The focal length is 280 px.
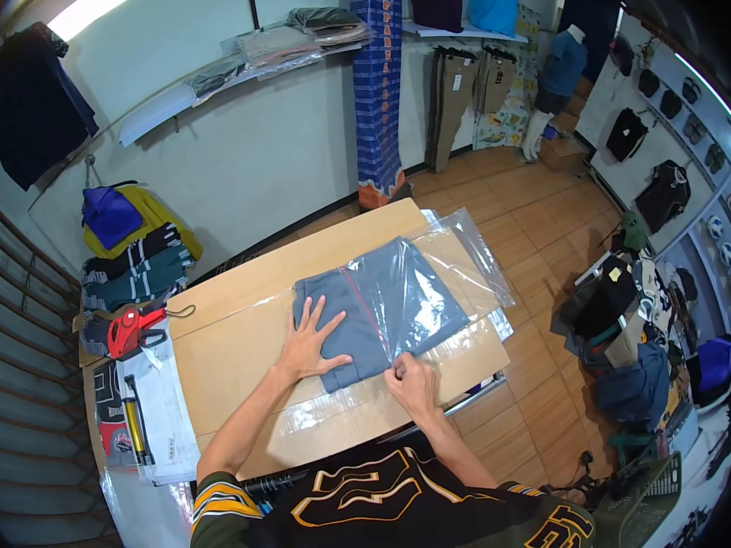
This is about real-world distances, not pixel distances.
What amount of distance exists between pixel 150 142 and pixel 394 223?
1.338m

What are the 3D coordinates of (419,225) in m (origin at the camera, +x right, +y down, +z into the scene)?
(0.138, -0.124, 0.701)

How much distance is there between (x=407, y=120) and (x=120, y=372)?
6.771 feet

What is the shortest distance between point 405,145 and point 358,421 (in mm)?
1801

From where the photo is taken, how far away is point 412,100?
168.7 cm

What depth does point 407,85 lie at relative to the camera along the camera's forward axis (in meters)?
1.561

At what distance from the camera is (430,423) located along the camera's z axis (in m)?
0.441

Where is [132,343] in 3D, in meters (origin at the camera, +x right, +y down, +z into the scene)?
(-0.620, 0.183, 0.539)

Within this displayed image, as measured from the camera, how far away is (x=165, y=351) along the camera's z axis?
57.6cm

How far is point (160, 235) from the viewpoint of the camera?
85.0 centimetres

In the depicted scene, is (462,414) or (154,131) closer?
(154,131)

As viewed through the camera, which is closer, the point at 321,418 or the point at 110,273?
the point at 321,418

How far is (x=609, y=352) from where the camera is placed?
110.0cm

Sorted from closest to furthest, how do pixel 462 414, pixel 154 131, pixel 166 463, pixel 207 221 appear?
pixel 166 463 < pixel 154 131 < pixel 462 414 < pixel 207 221

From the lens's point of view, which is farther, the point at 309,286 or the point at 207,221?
the point at 207,221

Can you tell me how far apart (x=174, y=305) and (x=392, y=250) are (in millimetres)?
591

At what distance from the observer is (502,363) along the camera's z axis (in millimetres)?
570

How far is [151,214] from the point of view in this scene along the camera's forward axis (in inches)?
42.65

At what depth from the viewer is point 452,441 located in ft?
1.375

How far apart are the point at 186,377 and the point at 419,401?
21.07 inches

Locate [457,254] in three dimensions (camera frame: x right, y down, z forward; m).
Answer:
(0.230, -0.050, 0.679)

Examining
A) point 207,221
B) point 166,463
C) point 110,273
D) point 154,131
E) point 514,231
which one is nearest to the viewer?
point 166,463

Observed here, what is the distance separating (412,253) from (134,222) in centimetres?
128.6
